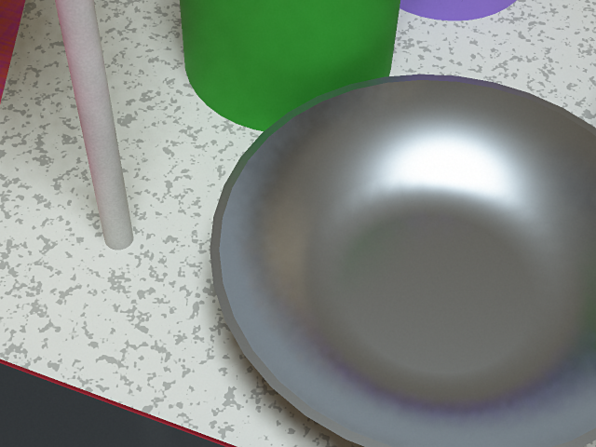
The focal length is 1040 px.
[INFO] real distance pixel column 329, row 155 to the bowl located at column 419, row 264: 0.051 m
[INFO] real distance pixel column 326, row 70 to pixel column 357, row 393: 0.121 m
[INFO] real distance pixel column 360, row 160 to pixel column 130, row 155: 0.087 m
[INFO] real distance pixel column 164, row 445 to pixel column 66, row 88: 0.164 m
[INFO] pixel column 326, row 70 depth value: 0.377 m
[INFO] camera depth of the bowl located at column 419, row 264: 0.361 m
